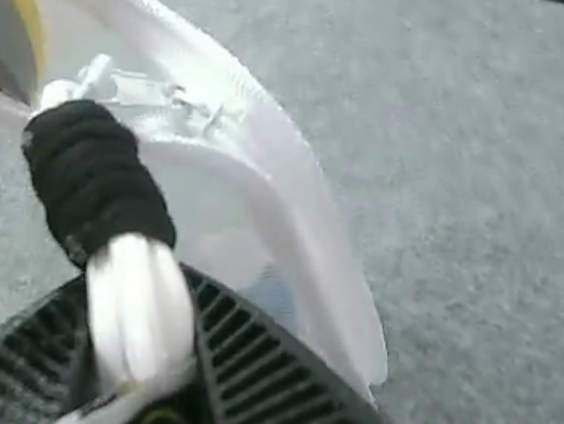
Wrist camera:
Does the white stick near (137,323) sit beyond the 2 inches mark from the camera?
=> yes
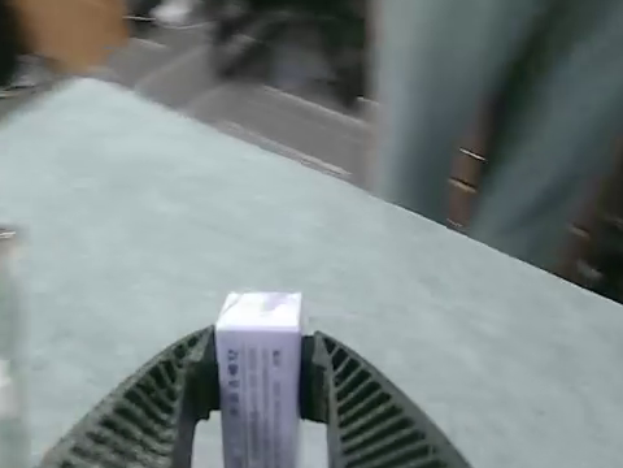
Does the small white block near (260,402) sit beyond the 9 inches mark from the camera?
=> no
